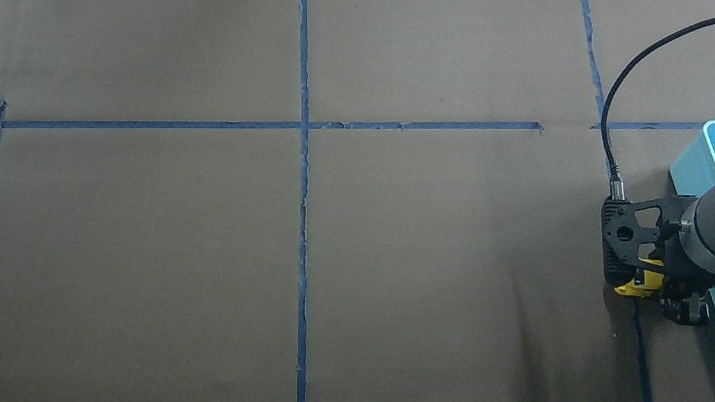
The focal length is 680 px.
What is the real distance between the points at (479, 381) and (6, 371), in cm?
54.7
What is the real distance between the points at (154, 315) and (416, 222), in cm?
33.9
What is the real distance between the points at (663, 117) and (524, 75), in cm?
19.0
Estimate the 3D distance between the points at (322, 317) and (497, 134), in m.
0.336
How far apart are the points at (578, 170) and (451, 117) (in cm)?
17.7
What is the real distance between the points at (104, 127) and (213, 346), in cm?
32.6
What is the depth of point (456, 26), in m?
0.955
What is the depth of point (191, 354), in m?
0.791
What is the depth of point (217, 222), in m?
0.852
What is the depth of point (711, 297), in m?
0.809
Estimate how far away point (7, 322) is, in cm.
79.9
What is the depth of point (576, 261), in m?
0.833
